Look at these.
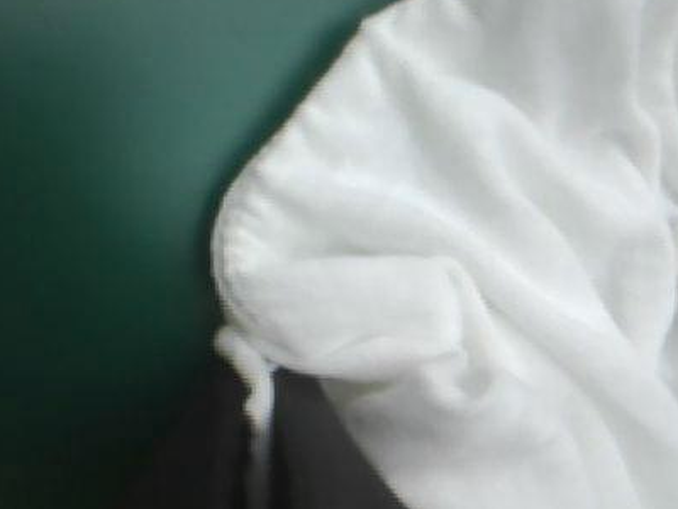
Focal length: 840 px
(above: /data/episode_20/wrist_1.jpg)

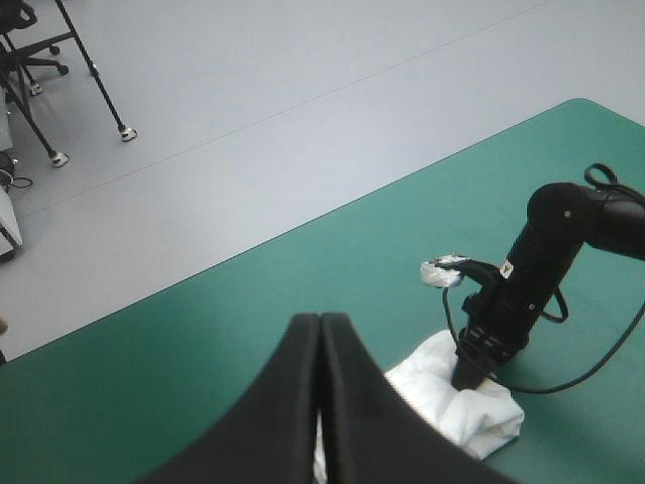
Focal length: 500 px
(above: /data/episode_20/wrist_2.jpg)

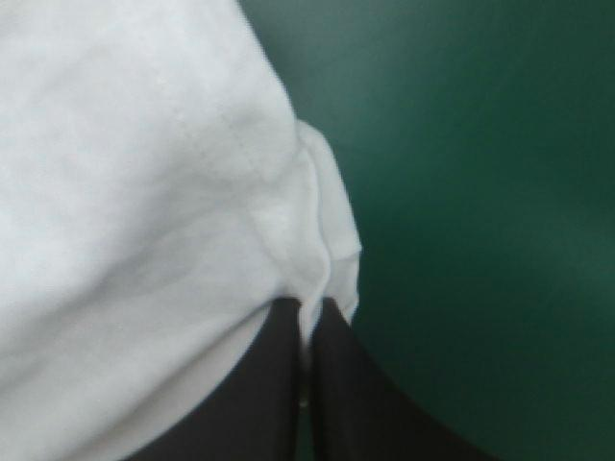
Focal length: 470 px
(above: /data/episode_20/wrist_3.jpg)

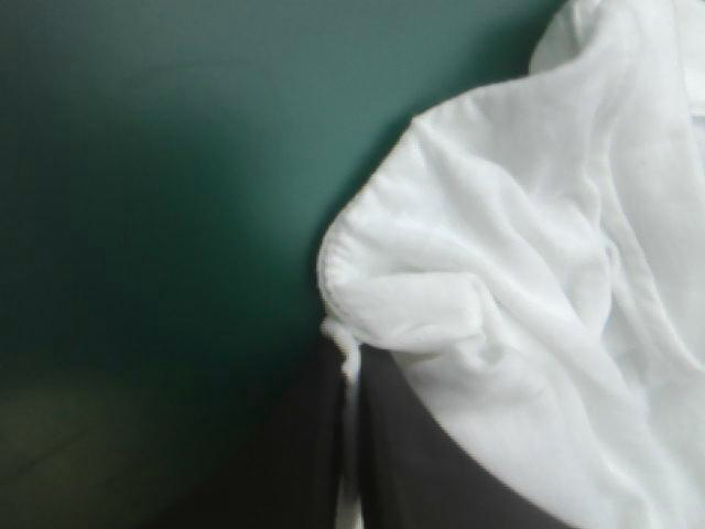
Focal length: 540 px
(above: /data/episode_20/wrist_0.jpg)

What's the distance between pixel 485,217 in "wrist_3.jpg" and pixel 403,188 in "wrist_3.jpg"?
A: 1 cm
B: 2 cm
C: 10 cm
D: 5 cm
B

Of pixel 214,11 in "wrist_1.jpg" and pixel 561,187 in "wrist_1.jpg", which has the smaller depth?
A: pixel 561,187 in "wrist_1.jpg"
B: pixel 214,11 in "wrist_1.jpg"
B

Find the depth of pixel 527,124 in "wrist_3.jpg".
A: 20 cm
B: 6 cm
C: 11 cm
C

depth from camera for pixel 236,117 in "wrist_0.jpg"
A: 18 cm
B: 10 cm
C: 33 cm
B

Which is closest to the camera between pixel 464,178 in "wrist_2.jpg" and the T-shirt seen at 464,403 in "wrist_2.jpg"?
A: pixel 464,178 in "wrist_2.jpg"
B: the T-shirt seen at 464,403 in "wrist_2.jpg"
B

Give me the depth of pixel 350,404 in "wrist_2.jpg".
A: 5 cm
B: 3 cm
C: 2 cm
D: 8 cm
D

